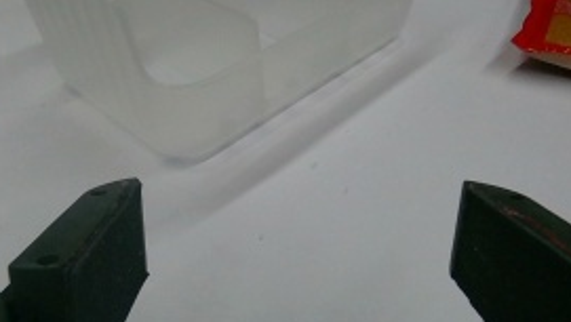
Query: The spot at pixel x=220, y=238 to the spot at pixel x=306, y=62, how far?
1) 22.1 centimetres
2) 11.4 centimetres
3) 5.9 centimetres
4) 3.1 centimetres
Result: 2)
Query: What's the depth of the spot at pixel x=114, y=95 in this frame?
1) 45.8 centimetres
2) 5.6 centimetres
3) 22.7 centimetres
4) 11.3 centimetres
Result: 3)
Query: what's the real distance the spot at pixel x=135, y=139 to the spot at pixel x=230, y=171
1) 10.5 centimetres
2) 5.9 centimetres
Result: 2)
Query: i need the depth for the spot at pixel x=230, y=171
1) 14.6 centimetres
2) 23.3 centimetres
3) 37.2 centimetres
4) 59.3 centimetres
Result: 2)
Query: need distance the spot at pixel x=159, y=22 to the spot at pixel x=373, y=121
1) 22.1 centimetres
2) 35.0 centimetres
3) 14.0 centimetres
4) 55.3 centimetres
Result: 3)
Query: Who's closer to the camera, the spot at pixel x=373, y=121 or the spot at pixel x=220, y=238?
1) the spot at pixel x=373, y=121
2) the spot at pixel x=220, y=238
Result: 2)
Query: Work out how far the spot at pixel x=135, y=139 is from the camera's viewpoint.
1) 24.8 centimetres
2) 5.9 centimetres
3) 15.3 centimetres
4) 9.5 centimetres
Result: 1)
